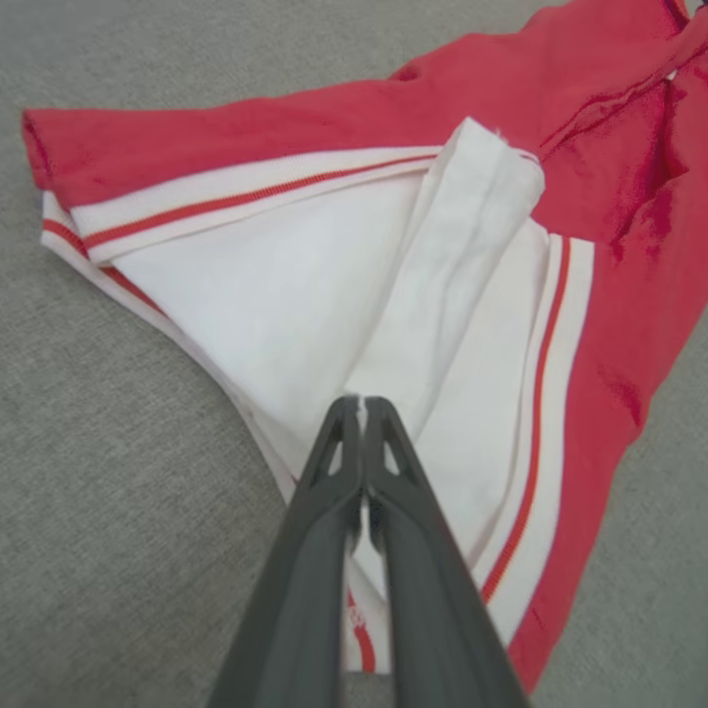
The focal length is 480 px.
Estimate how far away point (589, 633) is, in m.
0.152
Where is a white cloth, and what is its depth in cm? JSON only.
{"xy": [295, 324], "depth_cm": 14.3}
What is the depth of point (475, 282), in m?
0.154
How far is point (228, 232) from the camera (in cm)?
14.4
